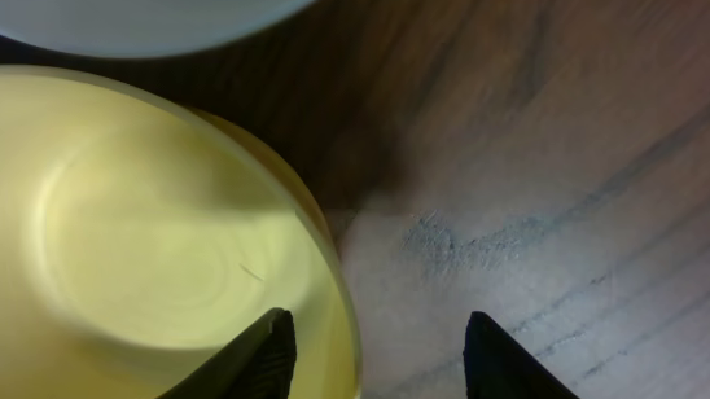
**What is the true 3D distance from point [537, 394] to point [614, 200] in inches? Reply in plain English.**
Just about 3.2 inches.

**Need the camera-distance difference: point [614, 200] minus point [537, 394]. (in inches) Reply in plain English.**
I'd say 2.2 inches.

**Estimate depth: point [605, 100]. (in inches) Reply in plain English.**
The depth is 4.4 inches.

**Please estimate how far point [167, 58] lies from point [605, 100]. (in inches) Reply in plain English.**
Close to 4.7 inches.

